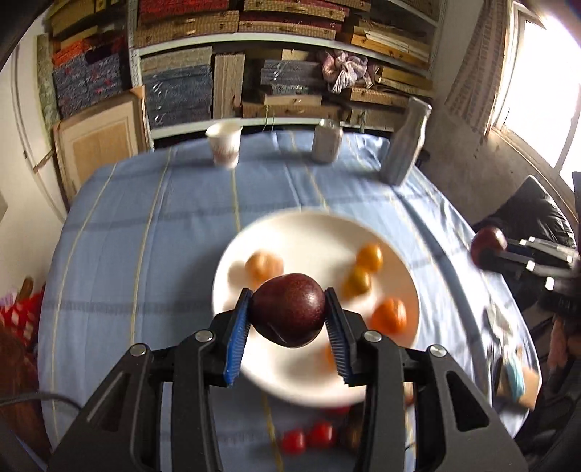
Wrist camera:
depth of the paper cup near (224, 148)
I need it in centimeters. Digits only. 40.4
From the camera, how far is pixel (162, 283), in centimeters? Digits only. 26.4
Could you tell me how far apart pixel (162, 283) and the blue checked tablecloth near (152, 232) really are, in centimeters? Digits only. 10.0
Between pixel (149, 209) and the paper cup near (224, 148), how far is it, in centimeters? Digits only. 18.6
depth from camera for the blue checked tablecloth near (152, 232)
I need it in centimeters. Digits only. 31.6
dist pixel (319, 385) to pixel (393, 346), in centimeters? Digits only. 16.8
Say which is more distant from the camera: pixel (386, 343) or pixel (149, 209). pixel (149, 209)
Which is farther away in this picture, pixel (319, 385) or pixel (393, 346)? pixel (319, 385)
